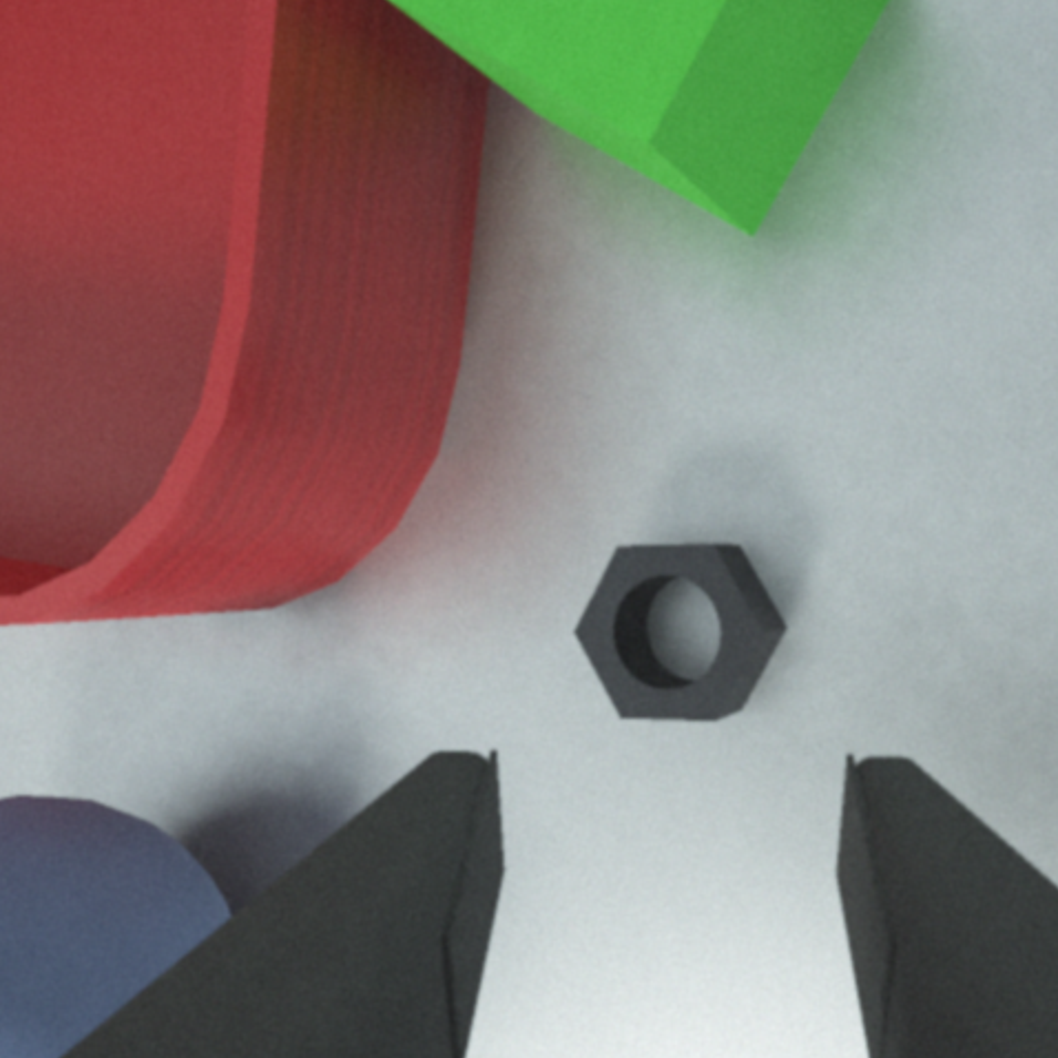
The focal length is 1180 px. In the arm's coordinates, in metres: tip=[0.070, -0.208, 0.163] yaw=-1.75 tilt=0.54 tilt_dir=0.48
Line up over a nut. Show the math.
Nut: pixel (629, 645)
Spot straight below the gripper: (819, 726)
Offset right in the image ≈ -0.027 m
Offset up in the image ≈ 0.011 m
Image right, in the arm's axes = (cos(yaw), sin(yaw)) = (cos(-1.75), sin(-1.75)) = (-0.178, -0.984)
Image up, in the arm's axes = (-sin(yaw), cos(yaw)) = (0.984, -0.178)
Move = offset right × image right + offset up × image up = -0.027 × (-0.178, -0.984) + 0.011 × (0.984, -0.178) = (0.016, 0.025) m
Goal = tip + move = (0.070, -0.208) + (0.016, 0.025) = (0.086, -0.183) m
Length of the move = √(0.016² + 0.025²) = 0.030 m
Already lined up (within 0.02 m)? 0.030 ≥ 0.02, so no
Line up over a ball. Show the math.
Ball: pixel (25, 948)
Spot straight below the gripper: (819, 726)
Offset right in the image ≈ -0.100 m
Offset up in the image ≈ -0.030 m
Image right, in the arm's axes = (cos(yaw), sin(yaw)) = (cos(-1.75), sin(-1.75)) = (-0.178, -0.984)
Image up, in the arm's axes = (-sin(yaw), cos(yaw)) = (0.984, -0.178)
Move = offset right × image right + offset up × image up = -0.100 × (-0.178, -0.984) + (-0.030) × (0.984, -0.178) = (-0.012, 0.104) m
Goal = tip + move = (0.070, -0.208) + (-0.012, 0.104) = (0.058, -0.104) m
Length of the move = √((-0.012)² + 0.104²) = 0.105 m
Already lined up (within 0.02 m)? 0.105 ≥ 0.02, so no
